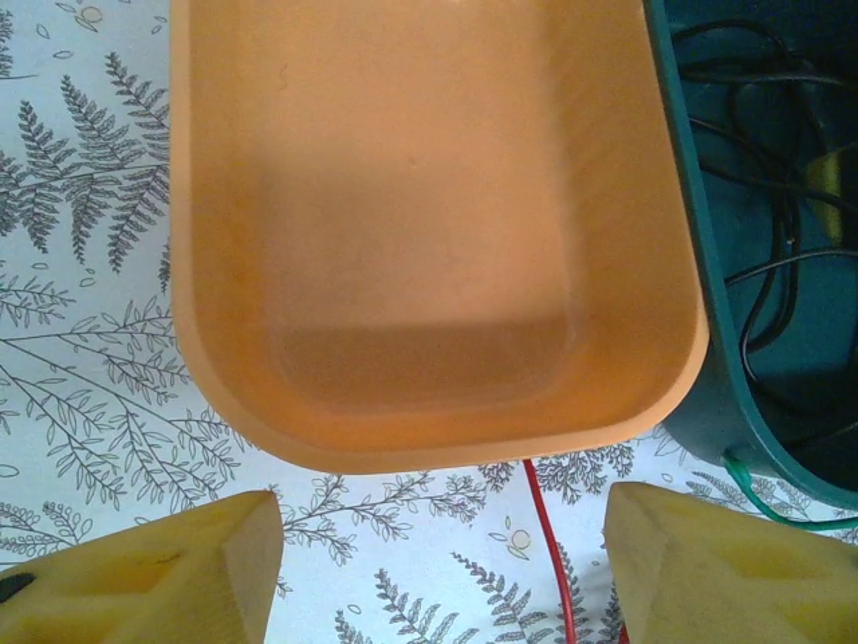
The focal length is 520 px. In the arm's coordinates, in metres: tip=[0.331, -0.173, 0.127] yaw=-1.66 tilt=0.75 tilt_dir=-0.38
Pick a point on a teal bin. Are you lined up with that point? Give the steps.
Teal bin: at (794, 435)
Going straight down, the gripper lands at: (369, 487)
Gap right in the picture ≈ 0.189 m
Gap up in the picture ≈ 0.017 m
Picture right, in the arm's axes = (cos(yaw), sin(yaw)) = (cos(-1.66), sin(-1.66)) = (-0.089, -0.996)
Picture up, in the arm's axes = (-sin(yaw), cos(yaw)) = (0.996, -0.089)
Move = gap right · picture right + gap up · picture up = 0.189 · (-0.089, -0.996) + 0.017 · (0.996, -0.089) = (0.000, -0.190) m
Target = tip + move = (0.331, -0.173) + (0.000, -0.190) = (0.331, -0.363) m
Distance to move = √(0.000² + (-0.190)²) = 0.190 m
Lined up (within 0.02 m)? 0.190 ≥ 0.02, so no
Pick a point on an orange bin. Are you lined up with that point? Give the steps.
Orange bin: at (436, 271)
Going straight down, the gripper lands at: (369, 487)
Gap right in the picture ≈ 0.025 m
Gap up in the picture ≈ 0.086 m
Picture right, in the arm's axes = (cos(yaw), sin(yaw)) = (cos(-1.66), sin(-1.66)) = (-0.089, -0.996)
Picture up, in the arm's axes = (-sin(yaw), cos(yaw)) = (0.996, -0.089)
Move = gap right · picture right + gap up · picture up = 0.025 · (-0.089, -0.996) + 0.086 · (0.996, -0.089) = (0.083, -0.033) m
Target = tip + move = (0.331, -0.173) + (0.083, -0.033) = (0.414, -0.206) m
Distance to move = √(0.083² + (-0.033)²) = 0.089 m
Lined up (within 0.02 m)? 0.089 ≥ 0.02, so no
